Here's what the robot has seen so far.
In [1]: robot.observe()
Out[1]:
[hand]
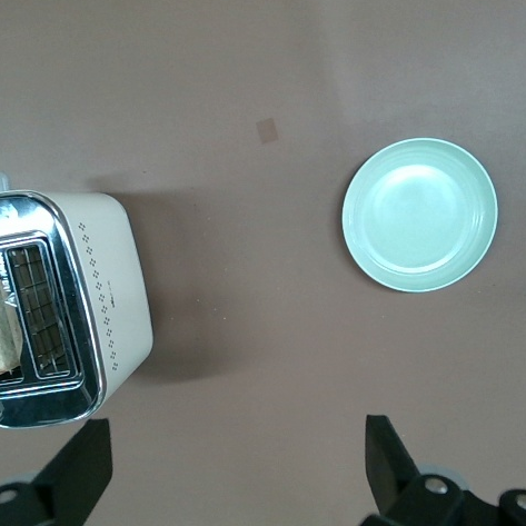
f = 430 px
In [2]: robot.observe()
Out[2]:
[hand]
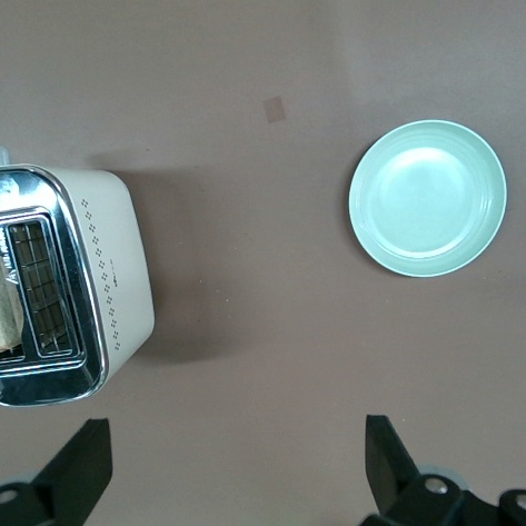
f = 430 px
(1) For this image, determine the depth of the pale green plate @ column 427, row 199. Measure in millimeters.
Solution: It's roughly 563 mm from the lens.
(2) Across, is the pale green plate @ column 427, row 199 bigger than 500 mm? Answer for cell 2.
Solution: No.
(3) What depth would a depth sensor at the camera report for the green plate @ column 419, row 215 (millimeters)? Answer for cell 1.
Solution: The camera is 571 mm from the green plate @ column 419, row 215.
